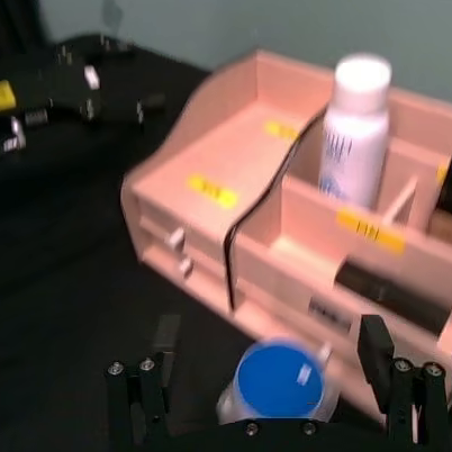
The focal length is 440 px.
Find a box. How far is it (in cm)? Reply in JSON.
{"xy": [228, 216], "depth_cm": 33.5}
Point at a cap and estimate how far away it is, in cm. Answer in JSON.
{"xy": [363, 73], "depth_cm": 27.2}
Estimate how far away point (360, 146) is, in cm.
28.5
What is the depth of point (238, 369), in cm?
27.1
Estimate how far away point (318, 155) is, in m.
0.364
